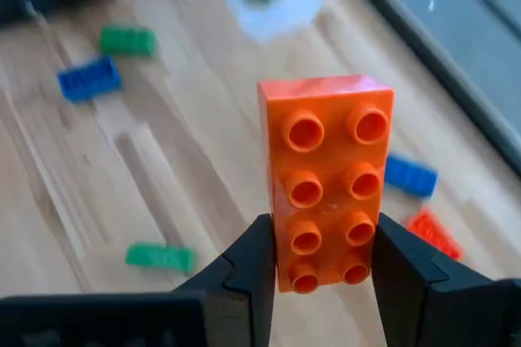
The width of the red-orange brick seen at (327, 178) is 0.030 metres.
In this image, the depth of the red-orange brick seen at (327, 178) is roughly 0.083 metres.
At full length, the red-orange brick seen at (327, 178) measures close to 0.062 metres.
